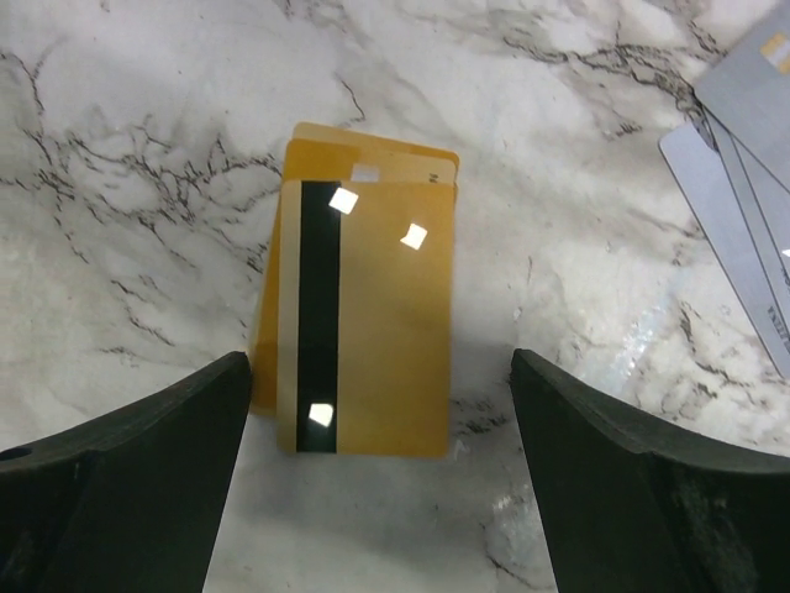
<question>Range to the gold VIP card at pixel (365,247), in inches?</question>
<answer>I'd say 6.0 in.</answer>
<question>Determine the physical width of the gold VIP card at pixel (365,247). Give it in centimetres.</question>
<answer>Around 5.4 cm across.</answer>
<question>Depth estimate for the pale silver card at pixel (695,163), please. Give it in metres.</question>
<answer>That's 0.150 m.</answer>
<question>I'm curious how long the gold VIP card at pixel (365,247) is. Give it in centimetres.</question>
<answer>8.5 cm, roughly.</answer>
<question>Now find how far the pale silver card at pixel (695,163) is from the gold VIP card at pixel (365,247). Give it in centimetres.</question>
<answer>They're about 10.6 cm apart.</answer>
